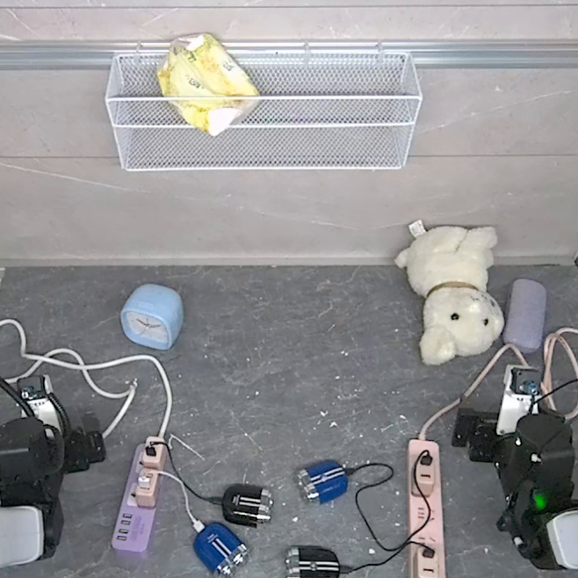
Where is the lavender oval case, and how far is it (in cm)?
(526, 300), 114.0 cm
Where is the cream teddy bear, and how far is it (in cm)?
(449, 263), 111.0 cm
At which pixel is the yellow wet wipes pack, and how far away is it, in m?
(205, 84), 0.881 m
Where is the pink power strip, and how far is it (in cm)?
(423, 473), 87.6 cm
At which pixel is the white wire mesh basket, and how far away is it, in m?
(307, 113), 0.908 m
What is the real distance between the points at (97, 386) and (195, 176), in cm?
39.5
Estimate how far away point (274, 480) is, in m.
0.951
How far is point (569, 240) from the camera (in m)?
1.240
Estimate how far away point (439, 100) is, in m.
1.007
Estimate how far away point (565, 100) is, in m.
1.008
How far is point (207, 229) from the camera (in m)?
1.217
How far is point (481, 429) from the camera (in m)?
0.843
